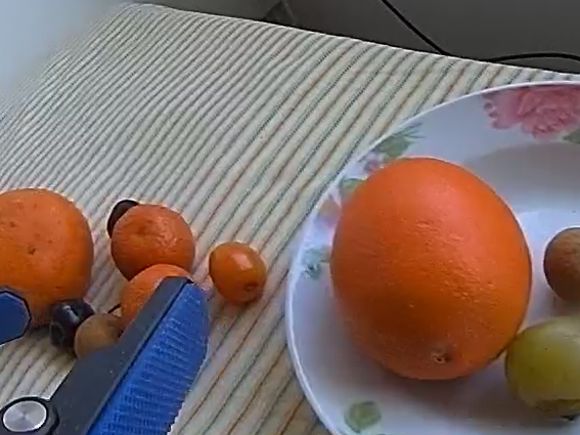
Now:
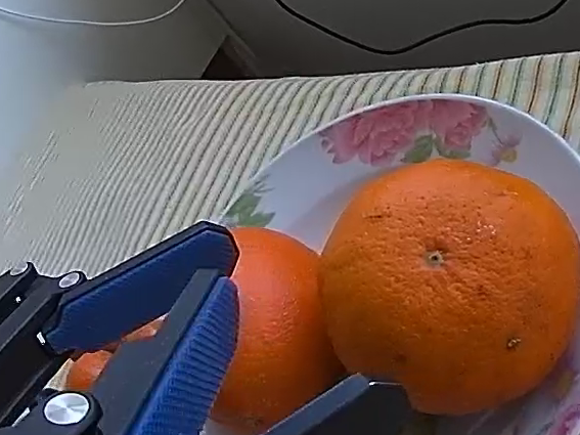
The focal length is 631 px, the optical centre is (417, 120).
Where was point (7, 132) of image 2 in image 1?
[46, 27]
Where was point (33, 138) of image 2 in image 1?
[71, 42]
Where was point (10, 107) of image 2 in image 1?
[57, 3]
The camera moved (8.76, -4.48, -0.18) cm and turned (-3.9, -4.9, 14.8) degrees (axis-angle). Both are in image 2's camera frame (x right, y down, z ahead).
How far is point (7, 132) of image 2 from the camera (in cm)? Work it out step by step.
In image 1: (46, 27)
Lens distortion: too large to triangulate
Depth ~ 49.5 cm
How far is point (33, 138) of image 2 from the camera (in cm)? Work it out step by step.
In image 1: (71, 42)
Lens distortion: too large to triangulate
Depth ~ 50.6 cm
